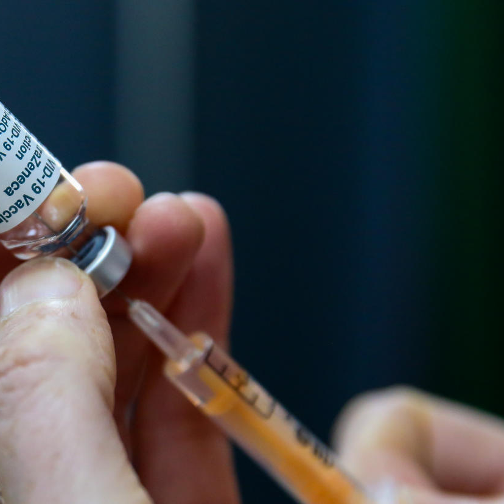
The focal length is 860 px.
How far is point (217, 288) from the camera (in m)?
0.198
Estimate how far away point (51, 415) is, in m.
0.126
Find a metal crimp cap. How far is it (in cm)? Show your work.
Pixel: (108, 260)
Opposite edges: (100, 297), (115, 229)
Span in pixels = √((115 - 100)² + (297 - 229)²) = 70 px
Physical span ≈ 1.3 cm
Distance from the camera = focal length × physical span / span in pixels = 860 × 1.3 / 70 = 16.0 cm
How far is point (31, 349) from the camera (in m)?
0.130
